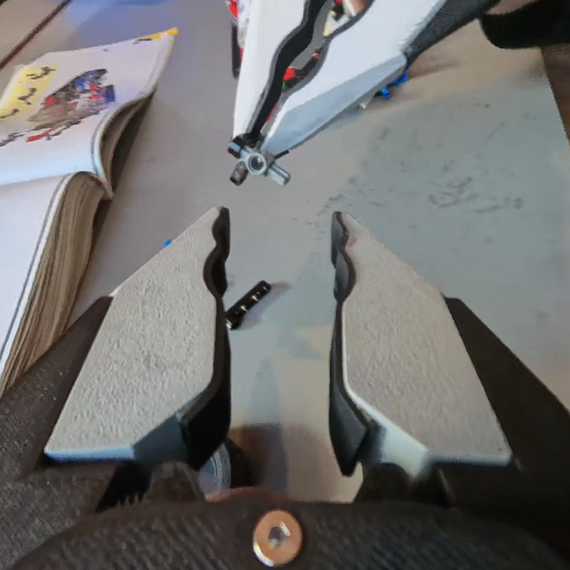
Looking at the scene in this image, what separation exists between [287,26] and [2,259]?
0.21 meters

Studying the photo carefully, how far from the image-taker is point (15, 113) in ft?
1.33

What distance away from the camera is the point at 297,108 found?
0.454 ft

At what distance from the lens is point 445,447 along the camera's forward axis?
0.07 meters

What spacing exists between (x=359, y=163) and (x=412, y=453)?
22.5 cm

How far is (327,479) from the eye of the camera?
0.17 m

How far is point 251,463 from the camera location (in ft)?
0.60

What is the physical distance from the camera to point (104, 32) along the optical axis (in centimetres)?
48.6

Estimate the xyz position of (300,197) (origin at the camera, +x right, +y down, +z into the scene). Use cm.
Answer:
(1.0, -5.7, 25.9)

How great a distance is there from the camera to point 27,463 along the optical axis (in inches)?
2.50

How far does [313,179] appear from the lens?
0.27m

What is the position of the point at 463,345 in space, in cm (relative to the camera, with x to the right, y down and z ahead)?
(3.5, 1.1, 8.3)

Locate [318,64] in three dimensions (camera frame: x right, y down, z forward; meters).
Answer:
(0.012, -0.077, 0.136)

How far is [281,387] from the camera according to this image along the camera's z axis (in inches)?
7.73
